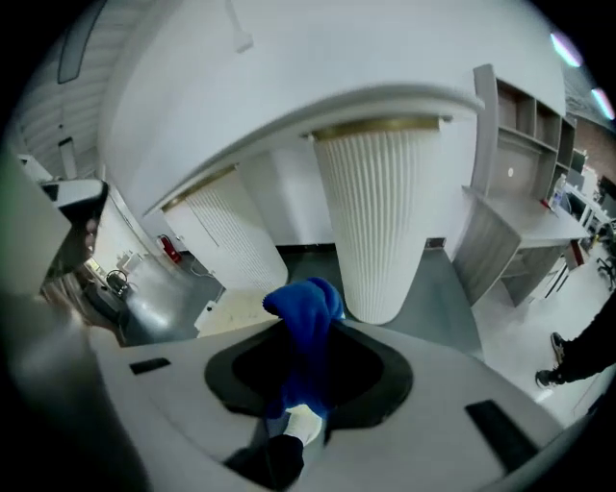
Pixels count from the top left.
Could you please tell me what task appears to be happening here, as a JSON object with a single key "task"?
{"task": "holding a cloth over a surface, possibly to wipe it"}
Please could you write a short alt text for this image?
A fisheye view of a white-walled room with two ribbed white columns under a long curved counter and a shelved desk to the right.
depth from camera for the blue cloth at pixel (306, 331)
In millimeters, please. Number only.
94
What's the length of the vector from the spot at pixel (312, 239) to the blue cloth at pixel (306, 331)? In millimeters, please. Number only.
930
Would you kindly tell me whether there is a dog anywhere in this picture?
No, there isn't.
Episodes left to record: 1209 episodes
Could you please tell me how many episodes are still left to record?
There are 1209 episodes left to record.
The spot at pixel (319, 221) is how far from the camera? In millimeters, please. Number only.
909
